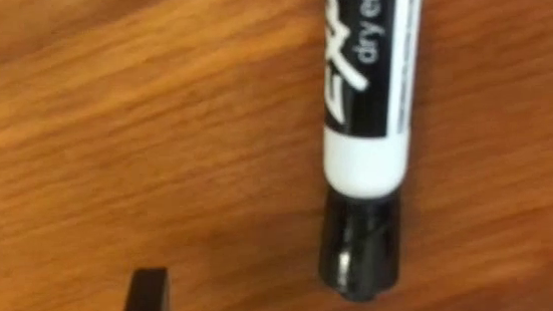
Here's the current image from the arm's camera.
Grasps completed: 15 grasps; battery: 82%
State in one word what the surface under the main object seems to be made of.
Wood

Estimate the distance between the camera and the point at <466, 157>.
Around 0.168 metres.

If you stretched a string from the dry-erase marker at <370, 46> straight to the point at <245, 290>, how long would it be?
0.075 metres or so.

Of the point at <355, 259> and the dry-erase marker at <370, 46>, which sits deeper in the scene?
Farther: the point at <355, 259>

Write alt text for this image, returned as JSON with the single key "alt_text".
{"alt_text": "Close-up, slightly blurry view of a black and white dry-erase marker lying on a brown surface with visible grain."}

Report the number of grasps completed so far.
15 grasps completed

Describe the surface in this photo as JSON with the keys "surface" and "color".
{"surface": "wood-grain surface", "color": "orange-brown"}

